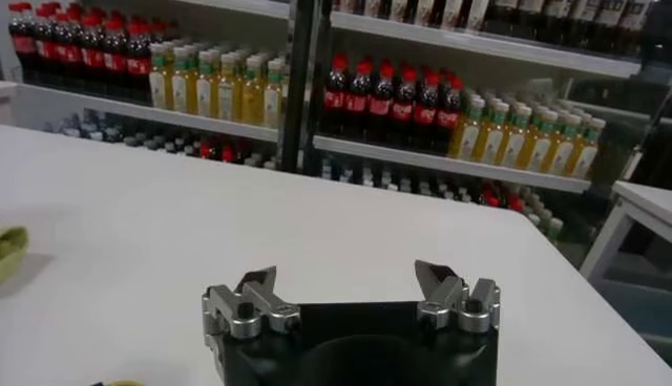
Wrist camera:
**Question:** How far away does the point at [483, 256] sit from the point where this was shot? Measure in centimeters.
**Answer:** 48.1

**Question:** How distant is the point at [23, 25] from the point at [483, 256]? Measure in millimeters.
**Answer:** 1423

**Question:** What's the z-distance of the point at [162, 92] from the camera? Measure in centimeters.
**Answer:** 109.5

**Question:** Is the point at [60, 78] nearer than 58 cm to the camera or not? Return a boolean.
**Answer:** false

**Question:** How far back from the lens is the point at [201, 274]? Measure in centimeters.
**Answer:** 36.1

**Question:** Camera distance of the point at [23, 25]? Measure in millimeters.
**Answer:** 1051

